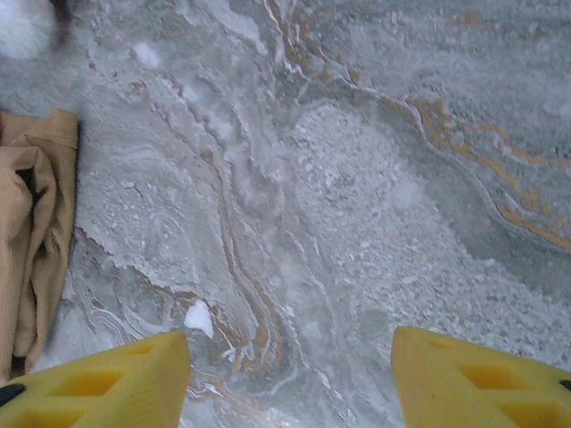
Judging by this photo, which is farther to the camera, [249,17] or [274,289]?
[249,17]

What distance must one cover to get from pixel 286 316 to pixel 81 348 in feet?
0.557

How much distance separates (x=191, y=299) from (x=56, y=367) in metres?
0.126

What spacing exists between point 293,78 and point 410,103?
62mm

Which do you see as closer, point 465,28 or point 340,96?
point 465,28

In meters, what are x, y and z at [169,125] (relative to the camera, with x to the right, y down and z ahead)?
(-0.073, -0.056, 0.218)

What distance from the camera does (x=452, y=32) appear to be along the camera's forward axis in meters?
0.140

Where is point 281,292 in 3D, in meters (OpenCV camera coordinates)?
(-0.003, 0.037, 0.168)

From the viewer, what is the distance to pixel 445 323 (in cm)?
13.2

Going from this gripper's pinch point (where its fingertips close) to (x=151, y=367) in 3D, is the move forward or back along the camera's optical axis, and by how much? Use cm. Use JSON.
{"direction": "back", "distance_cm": 2.1}

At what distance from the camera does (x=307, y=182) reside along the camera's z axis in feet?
0.547

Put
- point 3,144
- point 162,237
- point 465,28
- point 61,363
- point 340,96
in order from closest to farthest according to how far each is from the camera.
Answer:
point 465,28, point 340,96, point 162,237, point 61,363, point 3,144

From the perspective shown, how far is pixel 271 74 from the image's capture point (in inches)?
7.20

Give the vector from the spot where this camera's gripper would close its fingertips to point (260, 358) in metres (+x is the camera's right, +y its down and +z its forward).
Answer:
(-0.014, 0.035, 0.077)

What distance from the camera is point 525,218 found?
0.122 metres

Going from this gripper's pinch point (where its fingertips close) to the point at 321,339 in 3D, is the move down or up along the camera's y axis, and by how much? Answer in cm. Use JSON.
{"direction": "down", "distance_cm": 2.1}

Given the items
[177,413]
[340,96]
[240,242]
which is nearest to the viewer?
[177,413]

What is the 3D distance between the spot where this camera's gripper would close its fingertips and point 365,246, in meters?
0.069

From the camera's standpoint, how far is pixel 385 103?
0.151 meters

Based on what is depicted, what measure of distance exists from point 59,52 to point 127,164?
14.9cm

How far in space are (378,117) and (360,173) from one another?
0.084 feet

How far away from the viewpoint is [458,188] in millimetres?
134

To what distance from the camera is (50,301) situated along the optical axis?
253mm

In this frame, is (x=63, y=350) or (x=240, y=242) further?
(x=63, y=350)

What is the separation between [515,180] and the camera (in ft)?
0.410

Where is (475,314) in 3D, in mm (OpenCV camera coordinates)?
(70, 37, 127)

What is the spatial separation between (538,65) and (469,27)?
30 millimetres
